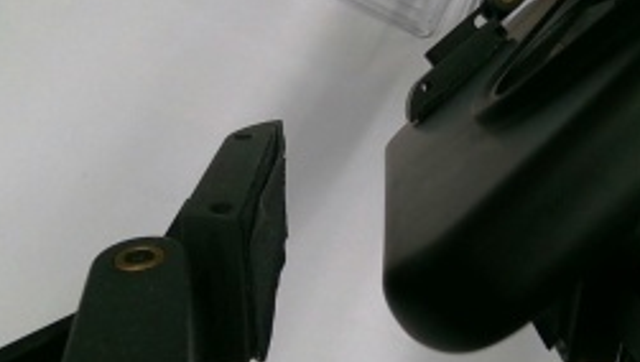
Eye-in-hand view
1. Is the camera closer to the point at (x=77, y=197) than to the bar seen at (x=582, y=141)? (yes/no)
No
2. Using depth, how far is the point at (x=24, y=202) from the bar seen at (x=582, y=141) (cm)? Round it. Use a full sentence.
The distance from the point at (x=24, y=202) to the bar seen at (x=582, y=141) is 24cm.
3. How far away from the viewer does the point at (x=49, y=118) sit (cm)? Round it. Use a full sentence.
From the viewpoint of this photo, the point at (x=49, y=118) is 26cm away.
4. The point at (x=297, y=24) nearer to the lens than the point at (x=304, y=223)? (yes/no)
No
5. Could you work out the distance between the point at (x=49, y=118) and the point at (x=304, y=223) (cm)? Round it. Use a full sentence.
The straight-line distance between the point at (x=49, y=118) and the point at (x=304, y=223) is 13cm.
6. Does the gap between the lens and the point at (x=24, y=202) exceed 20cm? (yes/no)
Yes
